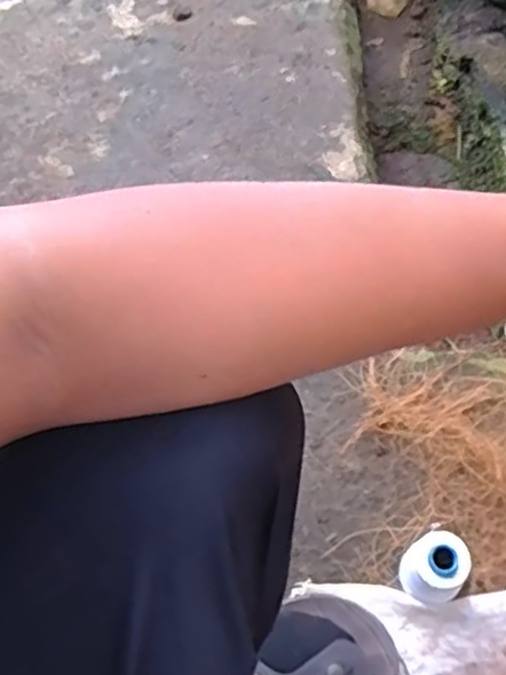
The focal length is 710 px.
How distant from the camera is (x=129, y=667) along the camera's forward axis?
30.9cm

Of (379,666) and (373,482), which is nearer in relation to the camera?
(379,666)

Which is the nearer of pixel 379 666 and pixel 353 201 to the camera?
pixel 353 201

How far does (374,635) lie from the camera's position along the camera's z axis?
0.681 meters

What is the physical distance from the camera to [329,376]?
0.820 metres

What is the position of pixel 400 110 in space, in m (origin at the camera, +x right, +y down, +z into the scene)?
(0.240, -0.372, 1.111)

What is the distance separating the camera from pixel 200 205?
0.283 metres

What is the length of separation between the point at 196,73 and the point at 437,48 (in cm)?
40.4

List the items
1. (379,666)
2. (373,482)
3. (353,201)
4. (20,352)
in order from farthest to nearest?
(373,482), (379,666), (353,201), (20,352)

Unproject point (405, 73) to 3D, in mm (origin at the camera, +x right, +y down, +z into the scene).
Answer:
(261, -452, 1157)

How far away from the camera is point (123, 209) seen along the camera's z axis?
10.75 inches

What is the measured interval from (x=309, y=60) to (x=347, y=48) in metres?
0.063

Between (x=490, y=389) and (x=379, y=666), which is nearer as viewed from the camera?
(x=379, y=666)

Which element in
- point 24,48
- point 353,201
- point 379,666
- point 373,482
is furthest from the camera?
point 24,48

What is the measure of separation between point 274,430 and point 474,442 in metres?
0.481

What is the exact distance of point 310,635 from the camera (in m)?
0.693

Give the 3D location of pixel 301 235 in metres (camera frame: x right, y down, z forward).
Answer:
(0.020, -0.042, 0.286)

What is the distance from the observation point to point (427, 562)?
2.044 feet

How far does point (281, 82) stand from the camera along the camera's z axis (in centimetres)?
101.5

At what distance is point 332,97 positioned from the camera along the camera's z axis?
100.2 centimetres

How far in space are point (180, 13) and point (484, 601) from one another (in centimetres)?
95.0

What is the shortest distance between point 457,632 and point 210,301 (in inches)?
20.96

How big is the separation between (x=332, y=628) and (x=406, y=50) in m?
0.924
